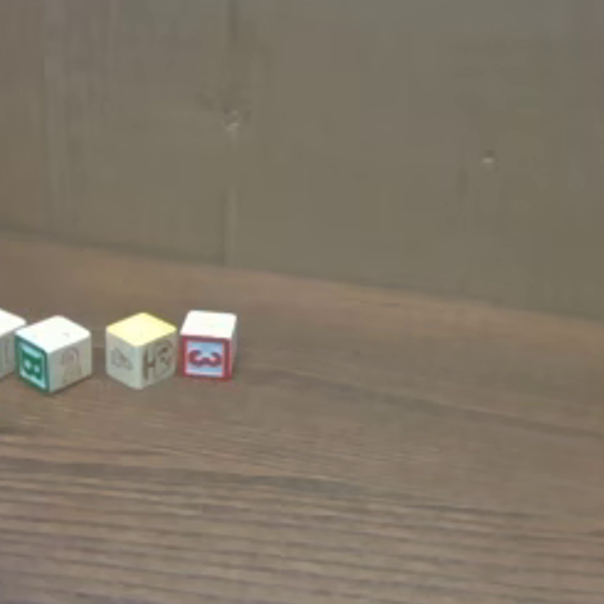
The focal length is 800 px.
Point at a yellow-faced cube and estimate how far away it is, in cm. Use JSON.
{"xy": [144, 338], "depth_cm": 45.8}
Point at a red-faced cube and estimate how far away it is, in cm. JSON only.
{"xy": [208, 329], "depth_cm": 47.5}
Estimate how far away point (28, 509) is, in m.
0.365
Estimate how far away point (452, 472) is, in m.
0.424
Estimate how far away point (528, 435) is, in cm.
46.3
